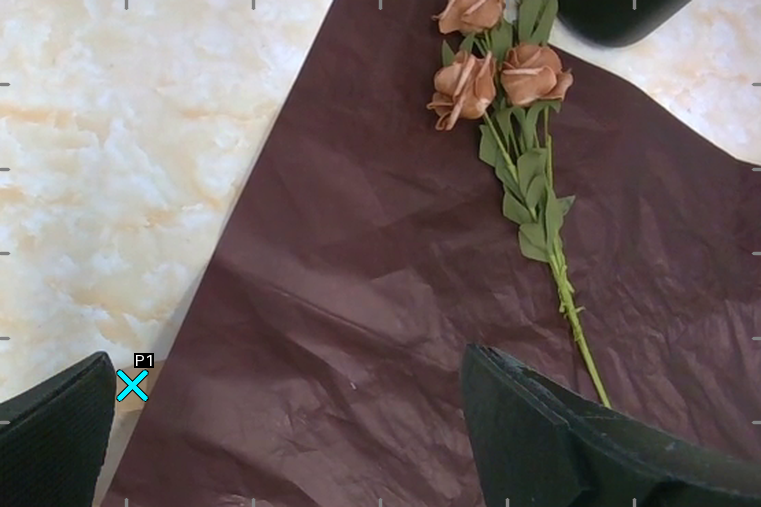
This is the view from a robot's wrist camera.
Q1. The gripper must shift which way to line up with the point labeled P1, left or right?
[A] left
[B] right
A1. A

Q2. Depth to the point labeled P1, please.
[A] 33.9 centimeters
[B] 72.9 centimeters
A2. A

